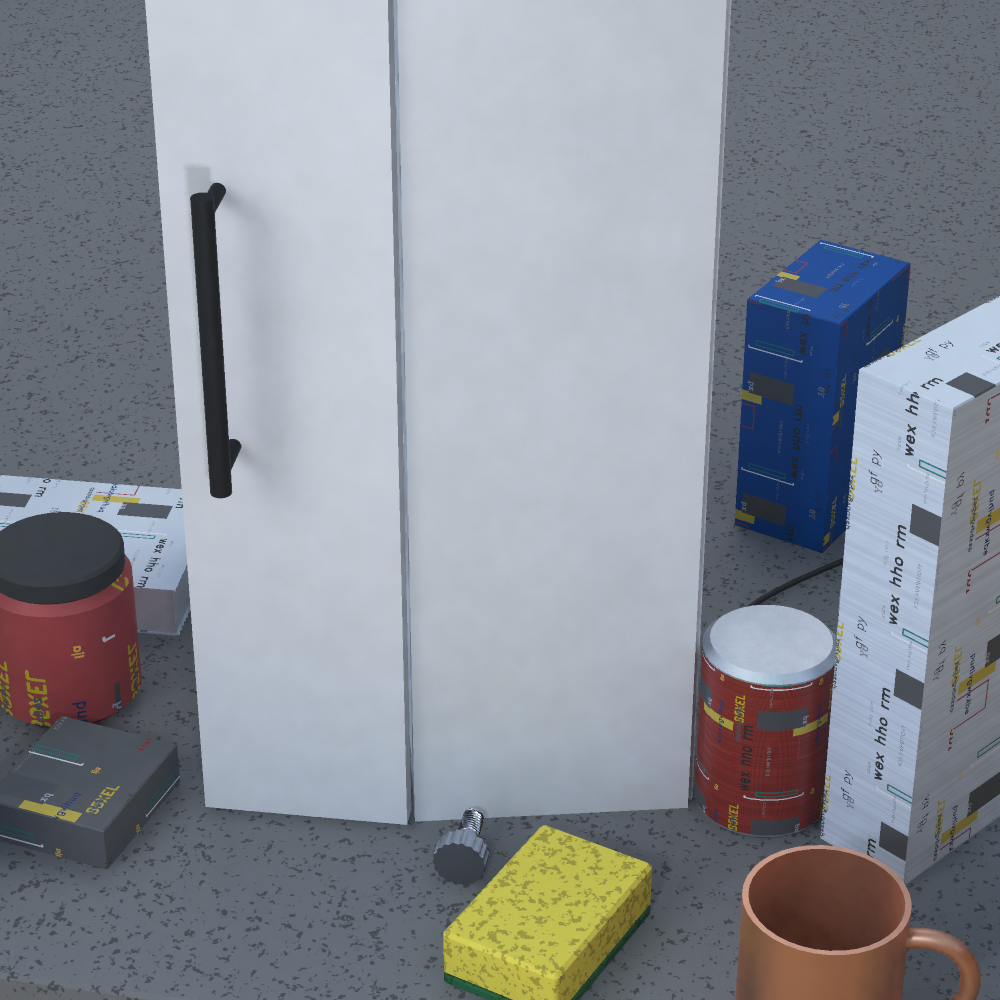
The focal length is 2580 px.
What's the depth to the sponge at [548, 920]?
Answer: 4.3 ft
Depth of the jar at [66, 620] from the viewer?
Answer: 4.8 ft
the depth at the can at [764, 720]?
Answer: 4.5 ft
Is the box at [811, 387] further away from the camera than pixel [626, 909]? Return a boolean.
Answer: True
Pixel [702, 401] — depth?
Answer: 4.3 ft
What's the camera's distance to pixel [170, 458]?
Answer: 5.8 ft
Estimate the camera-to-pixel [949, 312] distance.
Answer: 6.4 ft
